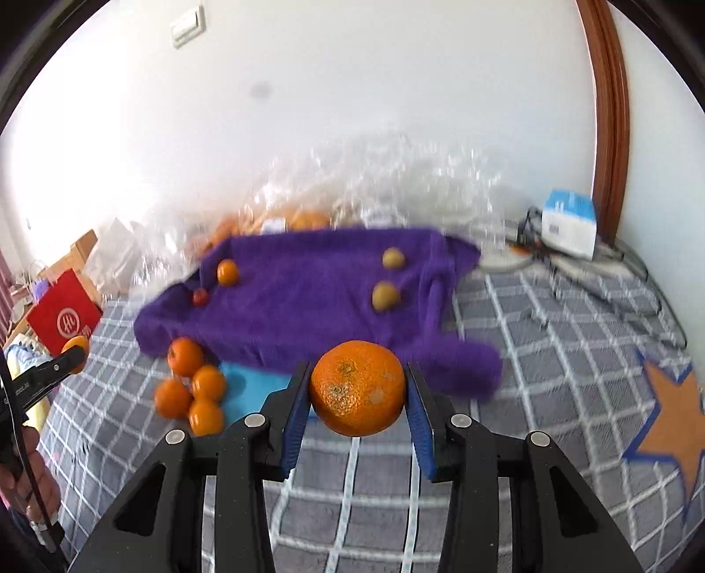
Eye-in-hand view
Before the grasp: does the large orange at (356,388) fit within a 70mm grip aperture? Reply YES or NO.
YES.
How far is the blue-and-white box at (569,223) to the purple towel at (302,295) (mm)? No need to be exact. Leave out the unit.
371
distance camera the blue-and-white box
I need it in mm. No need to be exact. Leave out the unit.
282
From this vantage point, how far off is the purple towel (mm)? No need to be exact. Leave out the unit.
305
